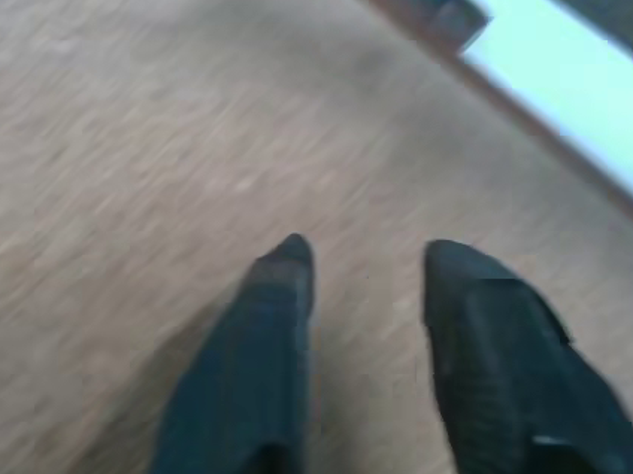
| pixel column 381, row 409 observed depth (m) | 0.12 |
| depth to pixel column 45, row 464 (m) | 0.09 |
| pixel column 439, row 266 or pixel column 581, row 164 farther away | pixel column 581, row 164 |
